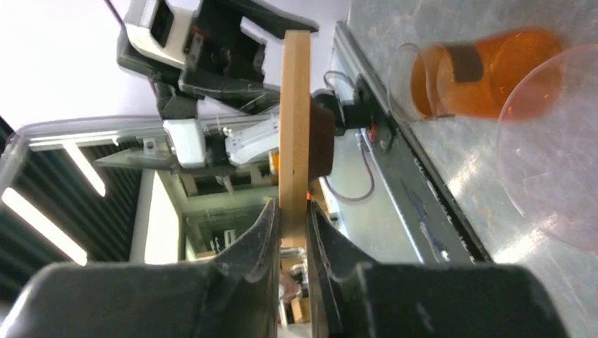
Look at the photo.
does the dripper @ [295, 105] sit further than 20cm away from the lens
nope
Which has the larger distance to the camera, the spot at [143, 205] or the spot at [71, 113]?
Ranking the spot at [143, 205] and the spot at [71, 113] by depth, the farther comes out as the spot at [143, 205].
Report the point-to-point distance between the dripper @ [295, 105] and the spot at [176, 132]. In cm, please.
distance from the dripper @ [295, 105] to the spot at [176, 132] is roughly 46.5cm
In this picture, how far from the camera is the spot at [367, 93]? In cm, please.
The spot at [367, 93] has a depth from the camera of 66.0cm.
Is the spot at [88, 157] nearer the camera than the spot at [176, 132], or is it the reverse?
Comparing how far the spot at [88, 157] and the spot at [176, 132] are from the camera, the nearer is the spot at [176, 132].
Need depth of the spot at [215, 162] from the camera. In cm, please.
Relative to the camera, the spot at [215, 162] sits at a depth of 66.7cm.
